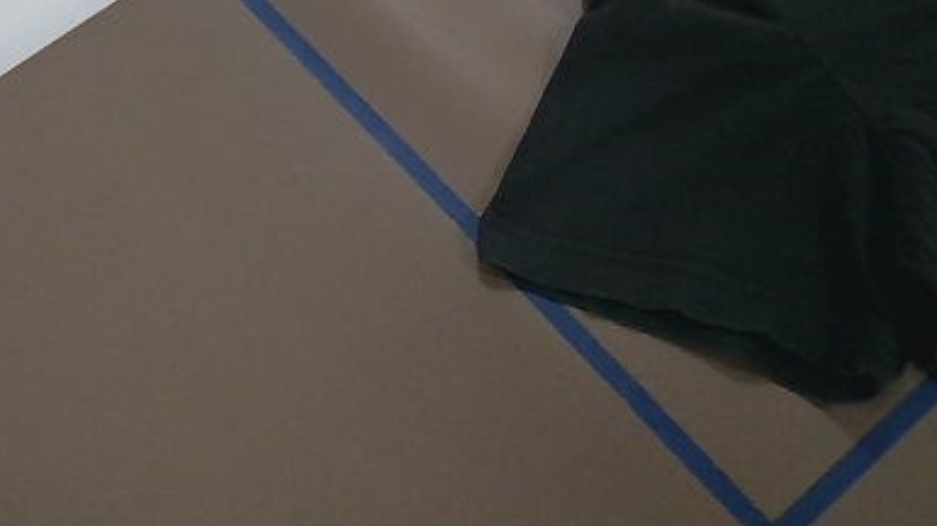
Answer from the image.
I'm about to grab the sleeve at (685, 198). How wide is it? 0.160 metres
